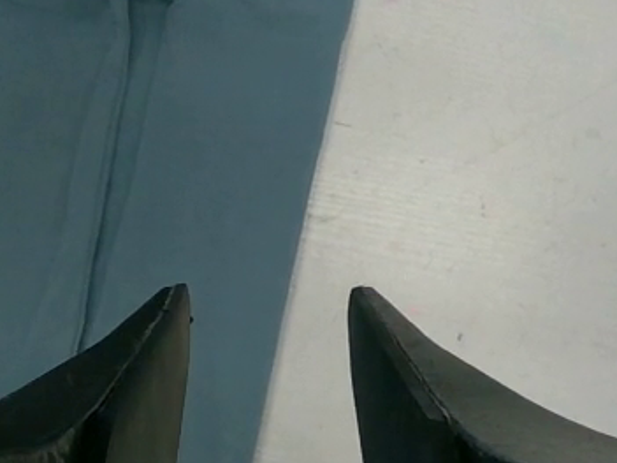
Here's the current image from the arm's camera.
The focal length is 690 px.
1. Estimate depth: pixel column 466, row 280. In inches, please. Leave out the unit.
16.1
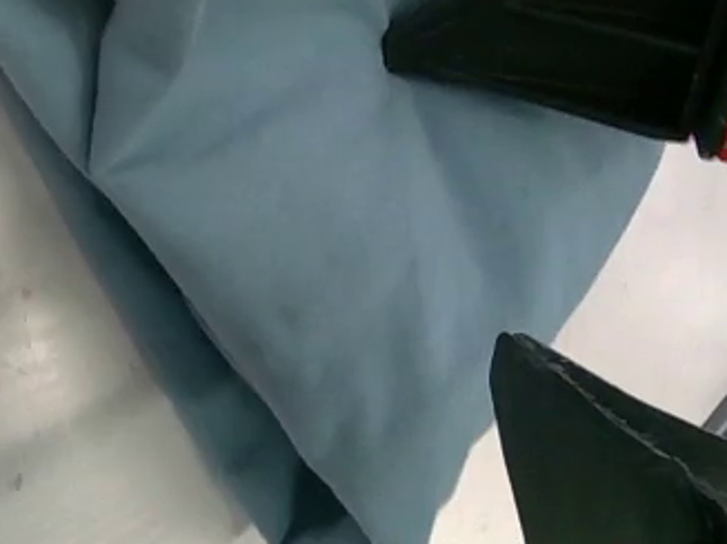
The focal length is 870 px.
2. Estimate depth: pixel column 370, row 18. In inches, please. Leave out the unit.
8.8
